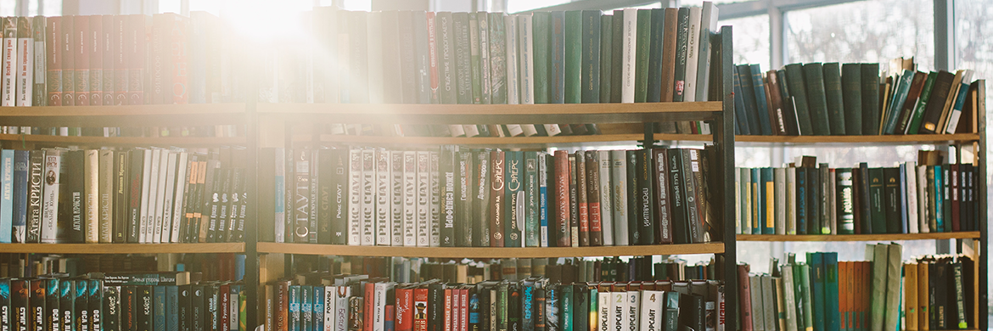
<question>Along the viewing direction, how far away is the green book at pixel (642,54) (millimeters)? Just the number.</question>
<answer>1384</answer>
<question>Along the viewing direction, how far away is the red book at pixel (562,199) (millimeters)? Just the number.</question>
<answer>1377</answer>
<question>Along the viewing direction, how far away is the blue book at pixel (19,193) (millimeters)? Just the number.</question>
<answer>1428</answer>
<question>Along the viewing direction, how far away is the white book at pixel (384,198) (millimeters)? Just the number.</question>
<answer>1391</answer>
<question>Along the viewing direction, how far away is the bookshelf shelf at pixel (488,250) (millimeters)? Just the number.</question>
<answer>1357</answer>
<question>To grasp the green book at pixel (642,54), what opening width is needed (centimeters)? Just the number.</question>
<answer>11</answer>
